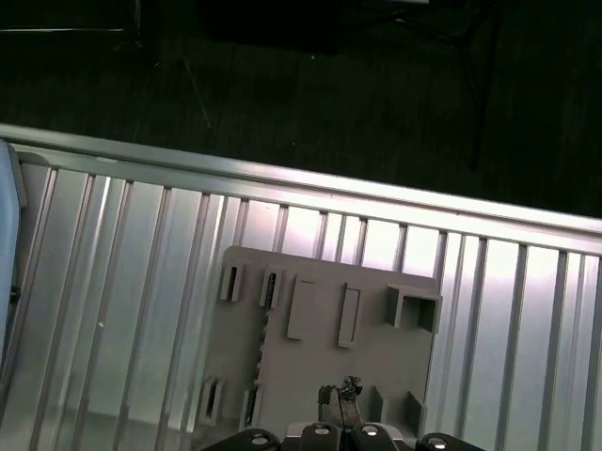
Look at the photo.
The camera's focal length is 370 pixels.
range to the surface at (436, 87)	1208 mm
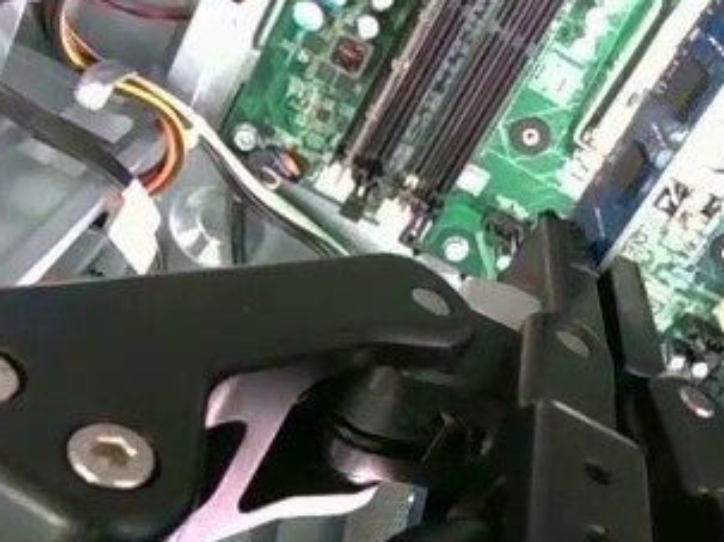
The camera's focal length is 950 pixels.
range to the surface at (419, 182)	291 mm
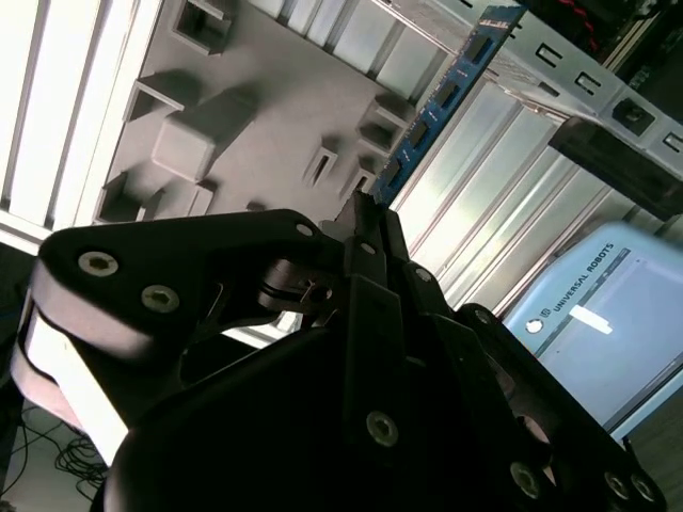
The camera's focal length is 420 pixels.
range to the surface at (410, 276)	123 mm
